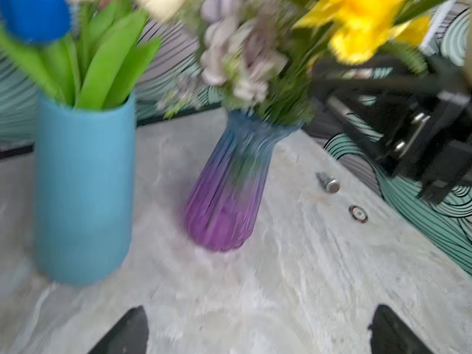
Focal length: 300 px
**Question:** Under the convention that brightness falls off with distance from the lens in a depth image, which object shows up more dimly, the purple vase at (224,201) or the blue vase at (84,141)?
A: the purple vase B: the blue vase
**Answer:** A

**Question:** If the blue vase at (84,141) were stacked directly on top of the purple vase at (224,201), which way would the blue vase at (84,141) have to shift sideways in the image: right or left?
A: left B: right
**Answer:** B

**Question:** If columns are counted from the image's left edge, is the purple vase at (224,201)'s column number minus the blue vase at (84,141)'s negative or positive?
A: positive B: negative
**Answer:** A

